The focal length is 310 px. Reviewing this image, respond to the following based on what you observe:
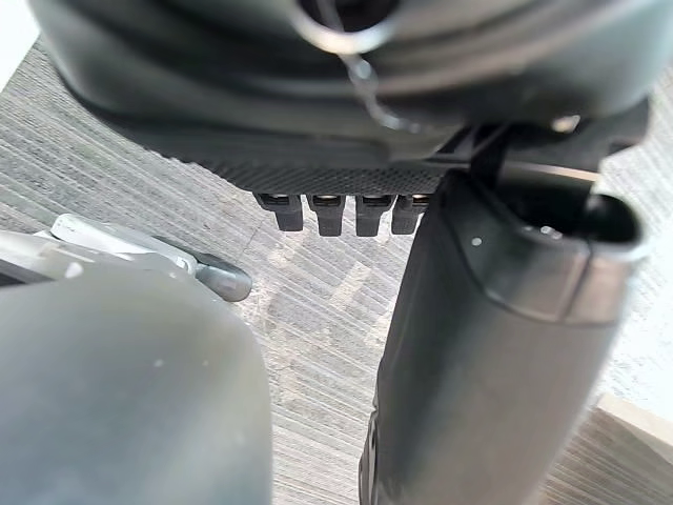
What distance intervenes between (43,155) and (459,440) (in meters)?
0.731

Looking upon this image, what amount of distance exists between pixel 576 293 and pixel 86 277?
18.4 cm

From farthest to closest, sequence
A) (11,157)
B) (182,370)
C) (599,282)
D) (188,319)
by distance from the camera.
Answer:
1. (11,157)
2. (188,319)
3. (182,370)
4. (599,282)

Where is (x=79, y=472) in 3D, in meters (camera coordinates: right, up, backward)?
(-0.069, -0.052, -0.079)

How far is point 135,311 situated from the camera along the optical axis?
0.461ft

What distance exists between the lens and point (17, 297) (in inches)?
4.47

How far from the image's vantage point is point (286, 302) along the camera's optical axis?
652 millimetres

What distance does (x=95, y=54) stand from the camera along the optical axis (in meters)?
0.041

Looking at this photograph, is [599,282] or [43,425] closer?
[599,282]

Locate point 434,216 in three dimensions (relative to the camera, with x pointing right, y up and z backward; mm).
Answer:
(16, 10, -61)

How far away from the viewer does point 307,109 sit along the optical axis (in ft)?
0.154

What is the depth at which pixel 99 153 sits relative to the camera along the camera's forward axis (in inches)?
20.98

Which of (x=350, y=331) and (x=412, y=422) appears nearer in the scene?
(x=412, y=422)

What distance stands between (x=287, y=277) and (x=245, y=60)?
615 millimetres

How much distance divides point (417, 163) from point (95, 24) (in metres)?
0.053

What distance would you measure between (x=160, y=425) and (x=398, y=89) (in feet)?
0.390

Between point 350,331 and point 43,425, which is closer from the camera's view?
point 43,425

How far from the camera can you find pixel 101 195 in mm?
544

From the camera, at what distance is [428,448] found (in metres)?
0.063

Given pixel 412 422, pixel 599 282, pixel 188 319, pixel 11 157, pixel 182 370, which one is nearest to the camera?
pixel 599 282

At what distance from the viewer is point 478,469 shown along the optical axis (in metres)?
0.060

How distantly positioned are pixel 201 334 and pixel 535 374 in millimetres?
151

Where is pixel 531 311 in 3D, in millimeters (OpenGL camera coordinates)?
(26, -6, -46)
